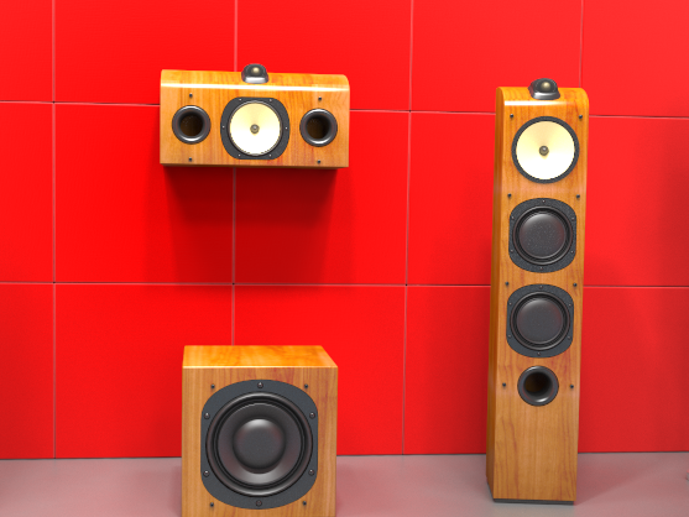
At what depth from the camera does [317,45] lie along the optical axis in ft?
10.2

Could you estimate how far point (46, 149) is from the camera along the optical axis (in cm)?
303

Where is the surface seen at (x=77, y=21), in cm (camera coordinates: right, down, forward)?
(-74, -65, 302)

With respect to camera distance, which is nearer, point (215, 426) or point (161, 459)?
point (215, 426)

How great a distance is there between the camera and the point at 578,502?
2.74 m

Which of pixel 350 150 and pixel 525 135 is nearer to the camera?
pixel 525 135

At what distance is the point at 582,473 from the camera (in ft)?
9.98

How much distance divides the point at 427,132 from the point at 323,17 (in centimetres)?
44

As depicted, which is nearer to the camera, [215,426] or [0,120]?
[215,426]

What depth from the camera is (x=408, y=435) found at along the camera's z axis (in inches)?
126

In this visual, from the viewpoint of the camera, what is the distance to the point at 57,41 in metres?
3.01

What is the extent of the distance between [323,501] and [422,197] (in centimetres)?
100

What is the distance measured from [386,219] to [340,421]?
0.60 meters

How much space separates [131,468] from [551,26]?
1.73m

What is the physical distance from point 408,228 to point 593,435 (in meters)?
0.84

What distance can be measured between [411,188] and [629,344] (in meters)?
0.81

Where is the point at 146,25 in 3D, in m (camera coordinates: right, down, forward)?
(-0.55, -0.65, 3.04)

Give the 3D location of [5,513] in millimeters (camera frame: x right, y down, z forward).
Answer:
(-794, 598, 2547)

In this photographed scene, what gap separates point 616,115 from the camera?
3.23 m

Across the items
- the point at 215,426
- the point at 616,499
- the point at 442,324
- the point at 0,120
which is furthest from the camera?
the point at 442,324

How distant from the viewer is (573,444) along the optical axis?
2705 mm

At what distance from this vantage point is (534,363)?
2698 millimetres

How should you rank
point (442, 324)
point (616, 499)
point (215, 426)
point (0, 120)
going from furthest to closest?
point (442, 324)
point (0, 120)
point (616, 499)
point (215, 426)
